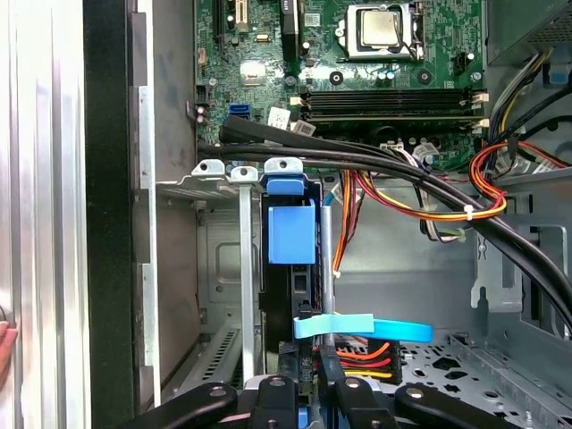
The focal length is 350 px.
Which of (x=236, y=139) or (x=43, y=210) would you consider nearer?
(x=236, y=139)

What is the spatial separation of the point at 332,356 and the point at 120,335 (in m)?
0.087

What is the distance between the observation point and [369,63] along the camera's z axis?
11.77 inches

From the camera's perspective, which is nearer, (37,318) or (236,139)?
(236,139)

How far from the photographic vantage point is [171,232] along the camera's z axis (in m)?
0.244

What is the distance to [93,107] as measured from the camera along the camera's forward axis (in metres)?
0.144

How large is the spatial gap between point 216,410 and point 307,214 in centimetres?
8.9

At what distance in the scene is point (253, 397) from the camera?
107 mm

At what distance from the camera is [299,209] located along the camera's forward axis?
0.525 ft

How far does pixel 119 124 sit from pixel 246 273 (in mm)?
84

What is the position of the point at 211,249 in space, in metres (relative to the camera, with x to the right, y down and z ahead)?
(-0.067, 0.027, 0.314)

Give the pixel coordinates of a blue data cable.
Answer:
(375, 330)

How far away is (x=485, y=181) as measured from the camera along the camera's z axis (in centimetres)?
27.8

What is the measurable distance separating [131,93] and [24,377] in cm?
32.2

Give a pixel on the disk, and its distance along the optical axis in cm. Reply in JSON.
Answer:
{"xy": [299, 286], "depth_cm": 16.5}

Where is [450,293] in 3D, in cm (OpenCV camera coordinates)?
(14.6, 6.7, 31.4)

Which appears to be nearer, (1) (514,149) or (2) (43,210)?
(1) (514,149)

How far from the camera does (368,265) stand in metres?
0.315

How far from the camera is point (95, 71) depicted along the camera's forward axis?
14.4cm
